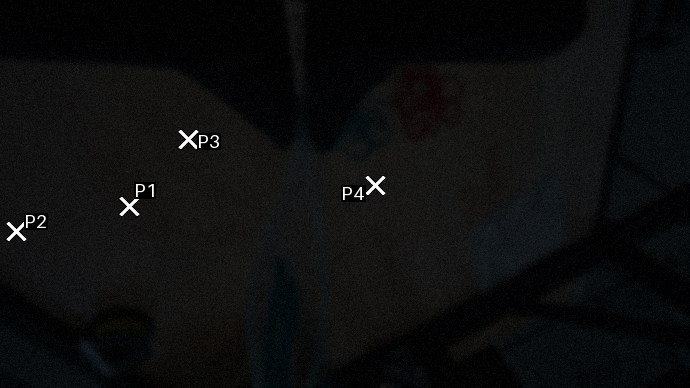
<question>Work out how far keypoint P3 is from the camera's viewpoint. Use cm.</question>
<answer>31.3 cm</answer>
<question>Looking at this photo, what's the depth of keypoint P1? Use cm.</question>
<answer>32.7 cm</answer>
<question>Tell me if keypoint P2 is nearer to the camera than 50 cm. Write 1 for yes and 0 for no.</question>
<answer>1</answer>
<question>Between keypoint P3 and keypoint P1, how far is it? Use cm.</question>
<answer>8.7 cm</answer>
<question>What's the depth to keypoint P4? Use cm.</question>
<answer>40.6 cm</answer>
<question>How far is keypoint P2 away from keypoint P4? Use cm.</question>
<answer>34.4 cm</answer>
